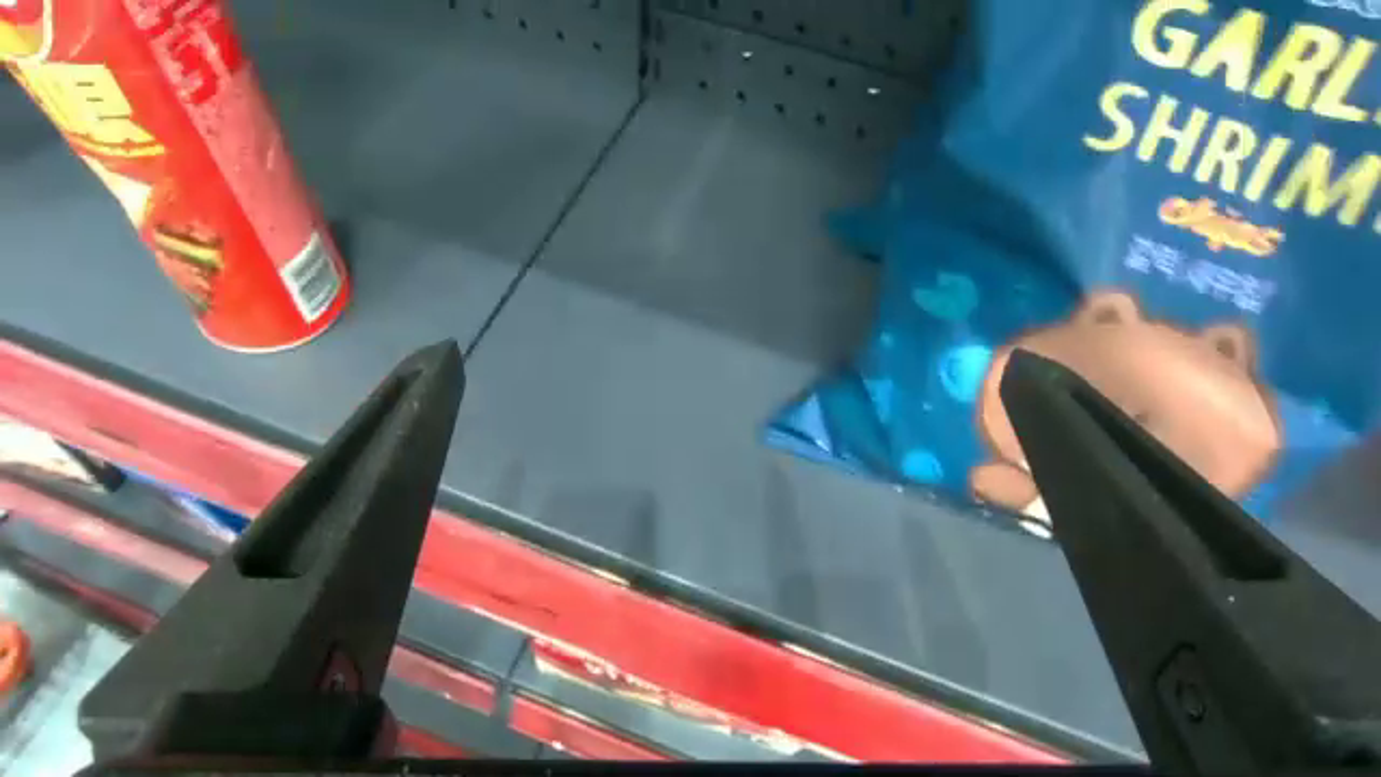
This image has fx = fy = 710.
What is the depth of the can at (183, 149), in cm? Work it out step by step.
Physical size ≈ 6.5 cm
Opposite edges: (116, 201), (260, 91)
Size in pixels = √((260 − 116)² + (201 − 91)²) = 181 px
Depth = focal length × physical size / size in pixels = 710 × 6.5 / 181 = 25.5 cm
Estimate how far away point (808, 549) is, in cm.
27.8
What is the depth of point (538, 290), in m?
0.34
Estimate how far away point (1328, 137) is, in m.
0.18
